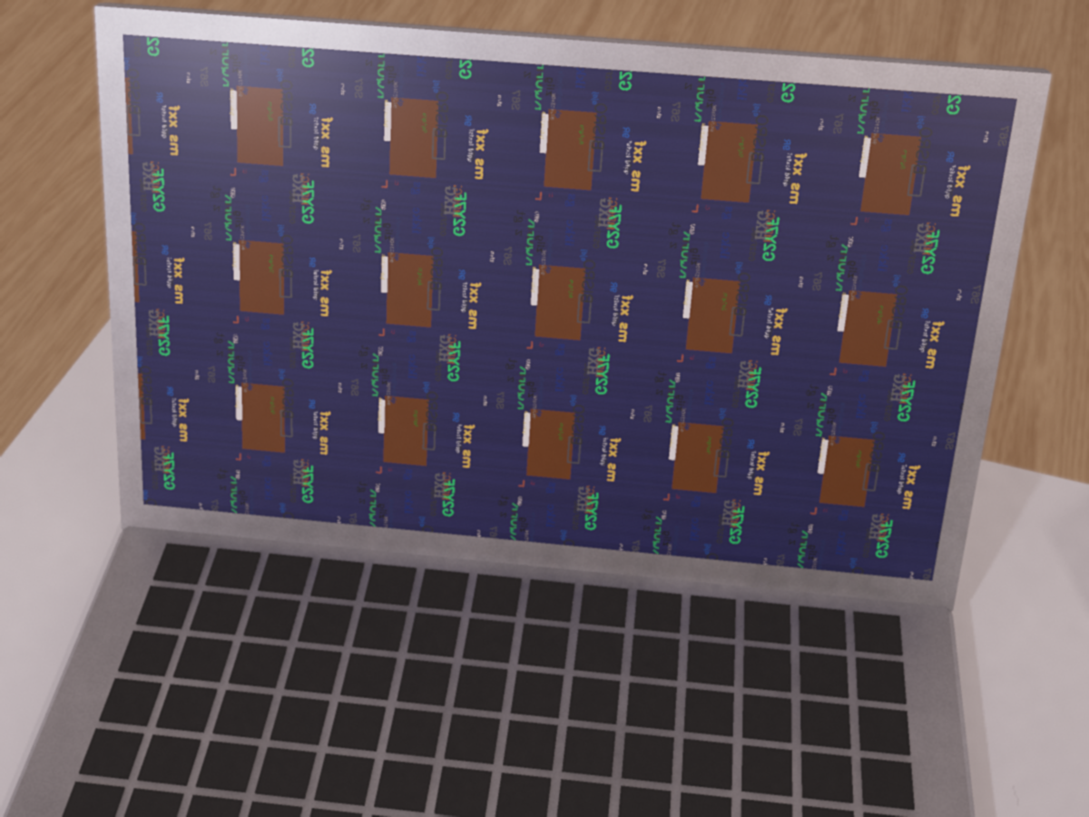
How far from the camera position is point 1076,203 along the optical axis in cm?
217.4

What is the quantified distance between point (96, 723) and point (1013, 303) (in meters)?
1.794

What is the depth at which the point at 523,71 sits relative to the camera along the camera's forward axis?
0.431 meters

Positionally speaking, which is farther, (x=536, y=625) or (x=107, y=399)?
(x=107, y=399)

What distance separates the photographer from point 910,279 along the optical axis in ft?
1.448

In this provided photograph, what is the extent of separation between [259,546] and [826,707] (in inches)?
8.16

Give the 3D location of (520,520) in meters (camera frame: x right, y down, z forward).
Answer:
(-0.009, 0.040, 0.484)

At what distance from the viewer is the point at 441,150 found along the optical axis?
442mm

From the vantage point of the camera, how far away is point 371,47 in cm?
43.4

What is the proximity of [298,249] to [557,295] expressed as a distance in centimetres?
8.9

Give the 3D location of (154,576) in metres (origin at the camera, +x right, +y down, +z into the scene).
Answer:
(-0.138, 0.060, 0.484)

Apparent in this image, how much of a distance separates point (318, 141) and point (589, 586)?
0.179m

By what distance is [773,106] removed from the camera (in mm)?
427

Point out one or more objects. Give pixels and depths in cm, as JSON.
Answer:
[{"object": "laptop", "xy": [535, 423], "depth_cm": 47.1}]

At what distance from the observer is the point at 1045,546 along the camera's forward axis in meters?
0.513

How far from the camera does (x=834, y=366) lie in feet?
1.489

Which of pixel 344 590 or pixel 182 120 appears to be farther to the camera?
pixel 344 590

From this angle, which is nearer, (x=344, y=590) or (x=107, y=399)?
(x=344, y=590)
